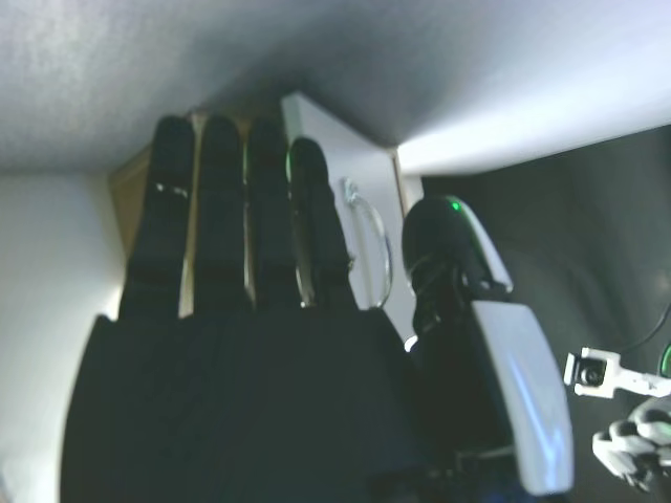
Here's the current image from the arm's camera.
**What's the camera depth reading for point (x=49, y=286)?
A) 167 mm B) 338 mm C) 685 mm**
B)

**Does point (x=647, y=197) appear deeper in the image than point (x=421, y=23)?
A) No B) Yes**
B)

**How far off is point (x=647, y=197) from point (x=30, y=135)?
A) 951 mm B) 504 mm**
A)

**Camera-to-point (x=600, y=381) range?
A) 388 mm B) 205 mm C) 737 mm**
A)

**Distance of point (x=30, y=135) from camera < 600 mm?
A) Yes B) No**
A)

